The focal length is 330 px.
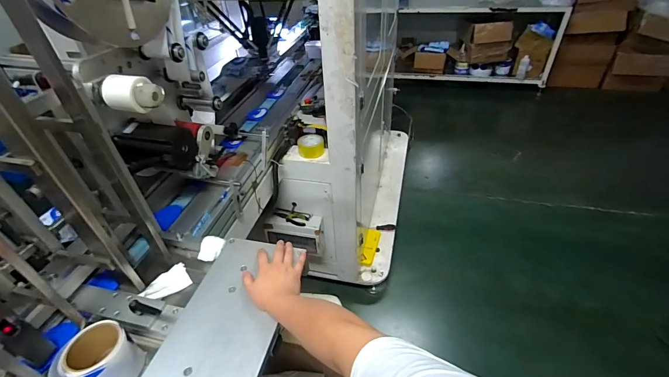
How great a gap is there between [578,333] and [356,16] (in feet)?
4.761

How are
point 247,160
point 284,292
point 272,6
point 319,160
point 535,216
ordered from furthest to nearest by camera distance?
point 535,216
point 272,6
point 319,160
point 247,160
point 284,292

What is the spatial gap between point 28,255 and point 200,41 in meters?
0.580

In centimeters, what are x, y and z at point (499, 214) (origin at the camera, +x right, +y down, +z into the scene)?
(101.7, 16.0, 201.6)

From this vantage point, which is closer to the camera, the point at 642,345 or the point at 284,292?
the point at 284,292

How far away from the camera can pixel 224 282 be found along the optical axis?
0.639 meters

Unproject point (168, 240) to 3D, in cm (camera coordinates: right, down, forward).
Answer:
(-38.4, 12.0, 75.8)

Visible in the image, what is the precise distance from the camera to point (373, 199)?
6.356ft

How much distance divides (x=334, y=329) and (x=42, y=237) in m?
0.592

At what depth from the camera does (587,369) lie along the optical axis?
1.250 metres

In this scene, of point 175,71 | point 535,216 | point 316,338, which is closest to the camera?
point 316,338

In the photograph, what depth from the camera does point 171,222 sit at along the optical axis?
840mm

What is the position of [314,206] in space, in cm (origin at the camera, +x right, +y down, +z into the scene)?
(-7.9, 7.2, 132.5)

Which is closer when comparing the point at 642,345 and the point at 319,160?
the point at 319,160

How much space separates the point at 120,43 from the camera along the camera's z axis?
662mm

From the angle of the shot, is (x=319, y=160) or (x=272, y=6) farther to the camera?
(x=272, y=6)

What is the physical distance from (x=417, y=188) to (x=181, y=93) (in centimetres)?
159.8

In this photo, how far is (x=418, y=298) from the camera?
1595 mm

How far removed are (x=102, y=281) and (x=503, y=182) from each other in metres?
2.082

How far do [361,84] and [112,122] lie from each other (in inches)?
27.62

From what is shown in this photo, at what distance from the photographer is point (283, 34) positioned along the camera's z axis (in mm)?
2101

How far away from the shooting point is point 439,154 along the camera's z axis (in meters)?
2.494

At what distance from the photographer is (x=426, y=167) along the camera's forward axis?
234.4 cm
